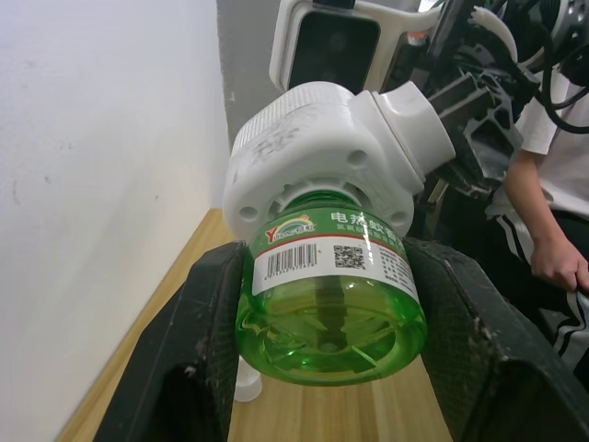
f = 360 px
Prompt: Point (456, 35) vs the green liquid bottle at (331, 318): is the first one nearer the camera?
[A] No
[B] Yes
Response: A

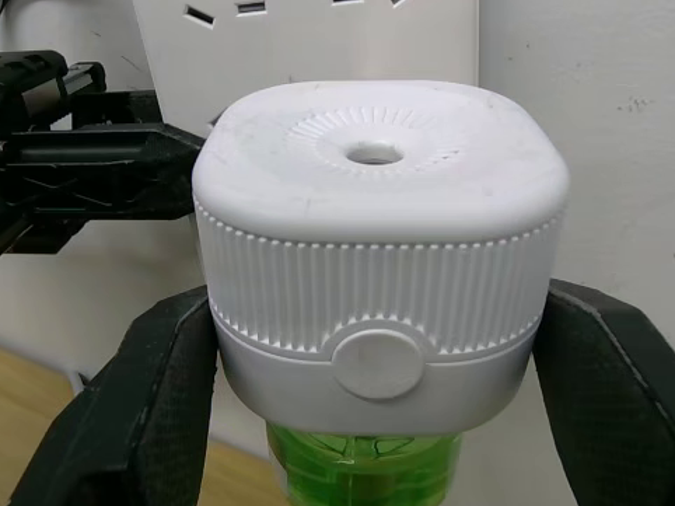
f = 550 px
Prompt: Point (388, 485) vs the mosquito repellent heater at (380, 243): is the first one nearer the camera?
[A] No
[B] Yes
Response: A

